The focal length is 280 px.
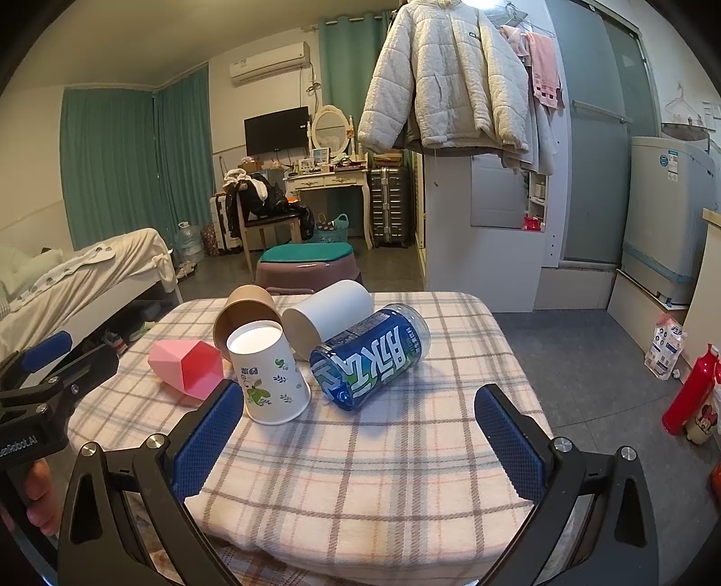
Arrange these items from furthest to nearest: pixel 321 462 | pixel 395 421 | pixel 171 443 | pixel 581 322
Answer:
pixel 581 322
pixel 395 421
pixel 321 462
pixel 171 443

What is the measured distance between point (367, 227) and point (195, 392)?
7.317 ft

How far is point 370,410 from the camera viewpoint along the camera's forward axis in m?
0.249

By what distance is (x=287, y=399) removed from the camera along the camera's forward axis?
0.775ft

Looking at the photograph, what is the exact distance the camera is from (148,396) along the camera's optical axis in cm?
26.0

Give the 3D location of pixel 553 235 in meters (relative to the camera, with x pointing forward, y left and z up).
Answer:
(1.122, -0.962, 0.333)

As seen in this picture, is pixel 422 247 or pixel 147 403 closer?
pixel 147 403

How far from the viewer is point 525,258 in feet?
3.852

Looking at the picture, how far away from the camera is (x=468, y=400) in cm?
24.5

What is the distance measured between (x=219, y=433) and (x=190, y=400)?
0.242 meters

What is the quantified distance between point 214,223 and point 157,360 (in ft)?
9.240

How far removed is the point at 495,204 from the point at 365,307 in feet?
3.928

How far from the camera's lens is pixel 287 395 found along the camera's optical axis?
0.772 feet

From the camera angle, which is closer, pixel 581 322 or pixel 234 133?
pixel 581 322

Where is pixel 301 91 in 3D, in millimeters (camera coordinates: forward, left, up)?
(2160, 602, 2127)

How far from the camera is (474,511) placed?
14.5cm

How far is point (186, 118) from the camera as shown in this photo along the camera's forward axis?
2.385 meters

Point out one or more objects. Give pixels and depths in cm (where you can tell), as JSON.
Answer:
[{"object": "blue can-shaped cup", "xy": [371, 361], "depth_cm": 23.5}, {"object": "pink faceted cup", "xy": [187, 365], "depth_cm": 24.3}, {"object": "brown paper cup", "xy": [246, 310], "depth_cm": 33.9}, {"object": "red bottle", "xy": [690, 390]}, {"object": "plain white cup", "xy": [326, 310], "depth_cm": 30.4}]
